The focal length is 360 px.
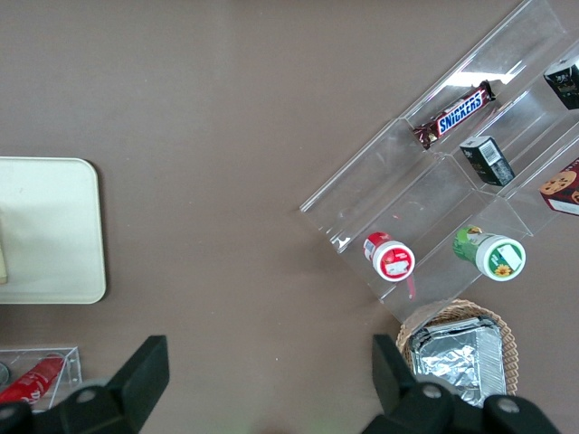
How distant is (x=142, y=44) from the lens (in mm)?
568

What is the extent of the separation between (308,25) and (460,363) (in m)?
0.60

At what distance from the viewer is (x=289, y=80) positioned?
57.9 centimetres

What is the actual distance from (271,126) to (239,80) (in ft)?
0.29

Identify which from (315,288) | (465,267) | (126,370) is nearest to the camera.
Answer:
(126,370)

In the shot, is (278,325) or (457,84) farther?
(278,325)

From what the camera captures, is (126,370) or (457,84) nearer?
(126,370)

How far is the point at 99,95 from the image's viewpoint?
0.58m

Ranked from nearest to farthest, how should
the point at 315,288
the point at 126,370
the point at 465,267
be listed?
the point at 126,370 < the point at 465,267 < the point at 315,288

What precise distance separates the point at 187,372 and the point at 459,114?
638 mm

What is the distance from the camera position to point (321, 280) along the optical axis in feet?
2.09

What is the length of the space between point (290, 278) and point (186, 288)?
0.611 ft

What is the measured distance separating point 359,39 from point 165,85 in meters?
0.32

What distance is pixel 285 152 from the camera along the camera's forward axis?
59.9 cm

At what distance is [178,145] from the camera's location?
594 millimetres

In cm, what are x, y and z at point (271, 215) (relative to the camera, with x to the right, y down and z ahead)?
(-4.0, 0.2, 61.6)

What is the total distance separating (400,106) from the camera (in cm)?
58.9

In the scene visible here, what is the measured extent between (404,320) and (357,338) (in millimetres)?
93

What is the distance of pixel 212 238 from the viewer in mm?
622

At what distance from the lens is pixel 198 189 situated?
608mm

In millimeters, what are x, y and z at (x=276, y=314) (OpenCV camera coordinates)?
(-34, 180, 646)

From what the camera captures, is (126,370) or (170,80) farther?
(170,80)

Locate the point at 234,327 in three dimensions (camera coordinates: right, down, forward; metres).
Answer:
(-0.109, 0.206, 0.651)
